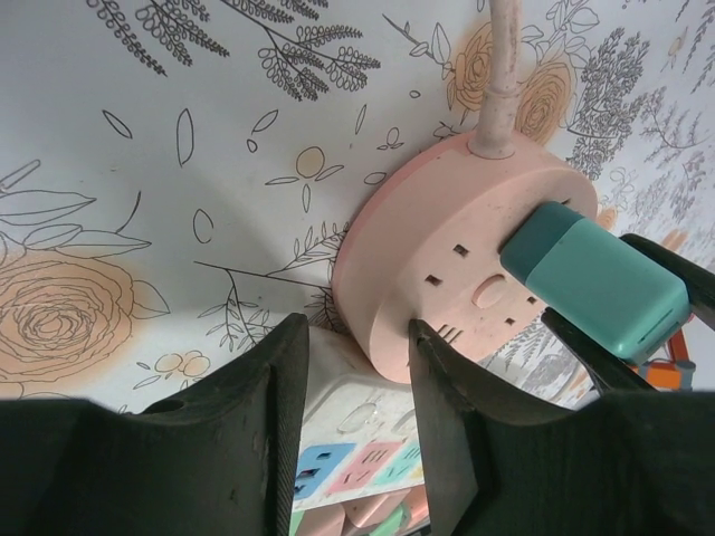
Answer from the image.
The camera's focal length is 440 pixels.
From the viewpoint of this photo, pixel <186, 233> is 0.113 m away.
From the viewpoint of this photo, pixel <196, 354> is 0.141 m away.
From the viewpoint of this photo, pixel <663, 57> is 0.197 m away.
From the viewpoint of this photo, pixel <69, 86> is 0.080 m away.
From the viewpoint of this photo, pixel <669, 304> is 0.113 m away.
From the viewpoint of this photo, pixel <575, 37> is 0.154 m away.
